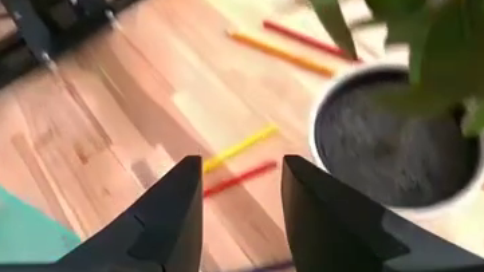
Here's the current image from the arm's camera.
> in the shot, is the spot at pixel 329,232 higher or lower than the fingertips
Lower.
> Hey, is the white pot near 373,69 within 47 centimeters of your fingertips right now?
Yes.
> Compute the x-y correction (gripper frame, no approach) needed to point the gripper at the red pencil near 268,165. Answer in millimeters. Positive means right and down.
(57, 181)
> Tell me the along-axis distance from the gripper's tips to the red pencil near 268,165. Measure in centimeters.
33
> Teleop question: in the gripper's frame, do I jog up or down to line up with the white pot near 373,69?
down
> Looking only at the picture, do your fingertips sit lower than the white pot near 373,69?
Yes.
